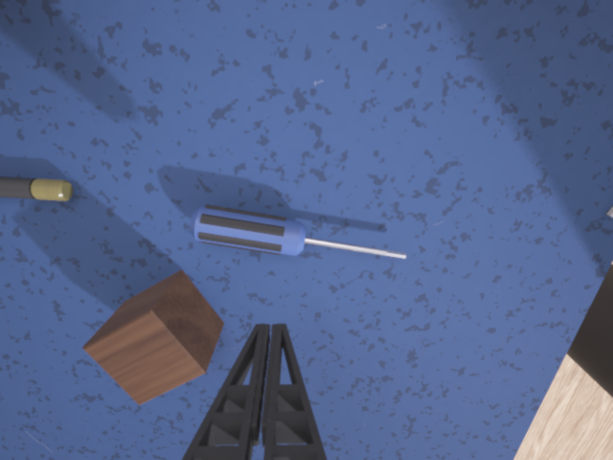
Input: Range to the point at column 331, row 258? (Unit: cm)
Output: Approximately 17.2 cm.
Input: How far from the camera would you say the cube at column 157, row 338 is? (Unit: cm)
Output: 14.3 cm from the camera.
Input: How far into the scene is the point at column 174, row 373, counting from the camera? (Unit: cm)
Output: Looks like 14.9 cm.
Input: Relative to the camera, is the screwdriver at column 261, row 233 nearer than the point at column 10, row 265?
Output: yep
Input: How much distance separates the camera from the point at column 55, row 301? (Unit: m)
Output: Estimated at 0.181 m.
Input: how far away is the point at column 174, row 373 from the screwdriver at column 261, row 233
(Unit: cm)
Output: roughly 7.4 cm
